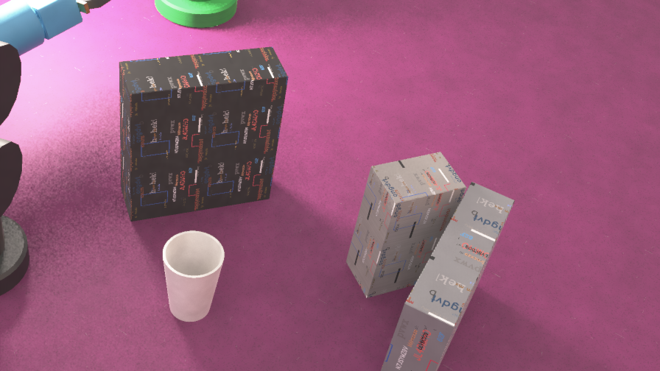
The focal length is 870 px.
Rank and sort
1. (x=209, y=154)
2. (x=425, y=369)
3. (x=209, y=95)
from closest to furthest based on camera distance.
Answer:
(x=425, y=369) → (x=209, y=95) → (x=209, y=154)

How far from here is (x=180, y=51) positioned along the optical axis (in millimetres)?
1423

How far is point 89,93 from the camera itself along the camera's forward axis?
1317 mm

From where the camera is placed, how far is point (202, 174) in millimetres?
1135

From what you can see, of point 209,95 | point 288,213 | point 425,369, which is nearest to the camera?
point 425,369

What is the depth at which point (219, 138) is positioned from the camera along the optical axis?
1100 mm

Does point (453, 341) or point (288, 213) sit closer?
point (453, 341)

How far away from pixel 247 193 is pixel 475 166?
0.37 meters

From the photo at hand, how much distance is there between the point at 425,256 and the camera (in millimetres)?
1110

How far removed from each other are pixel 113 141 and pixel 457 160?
51.5 cm

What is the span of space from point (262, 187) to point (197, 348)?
0.26m

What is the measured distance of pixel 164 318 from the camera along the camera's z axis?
1.05 m

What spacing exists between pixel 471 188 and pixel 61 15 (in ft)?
1.95

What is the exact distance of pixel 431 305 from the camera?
0.92 meters

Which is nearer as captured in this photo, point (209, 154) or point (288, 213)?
point (209, 154)

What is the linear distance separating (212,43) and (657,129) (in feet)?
2.50

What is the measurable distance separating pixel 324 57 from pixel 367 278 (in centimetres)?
49.8

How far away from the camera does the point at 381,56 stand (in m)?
1.50

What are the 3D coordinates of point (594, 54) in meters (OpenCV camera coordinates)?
(0.488, -0.242, 1.610)

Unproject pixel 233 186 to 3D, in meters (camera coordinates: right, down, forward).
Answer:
(-0.129, 0.001, 1.174)

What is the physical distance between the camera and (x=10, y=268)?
3.369 feet

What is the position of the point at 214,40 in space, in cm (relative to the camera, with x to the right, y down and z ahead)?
(-19.2, -24.3, 145.8)
